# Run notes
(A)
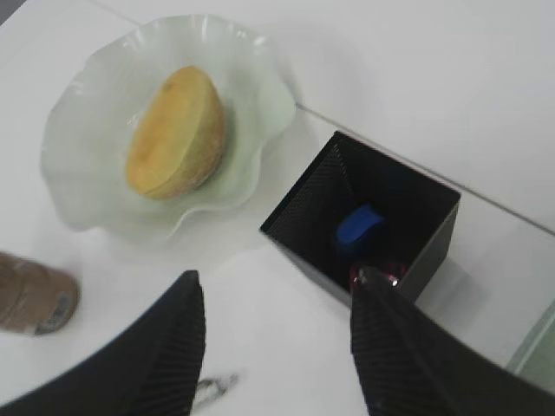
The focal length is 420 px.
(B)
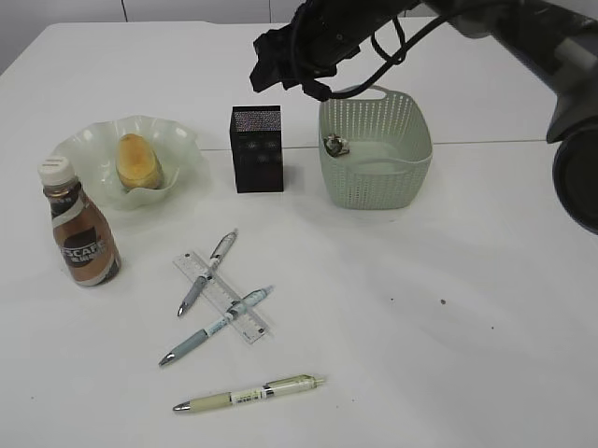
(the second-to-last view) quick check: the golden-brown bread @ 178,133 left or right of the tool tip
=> Hmm, left.
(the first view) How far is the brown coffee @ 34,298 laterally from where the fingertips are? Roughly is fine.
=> Approximately 17 cm to the left.
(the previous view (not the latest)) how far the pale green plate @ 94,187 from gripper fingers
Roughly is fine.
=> About 29 cm from the pale green plate @ 94,187.
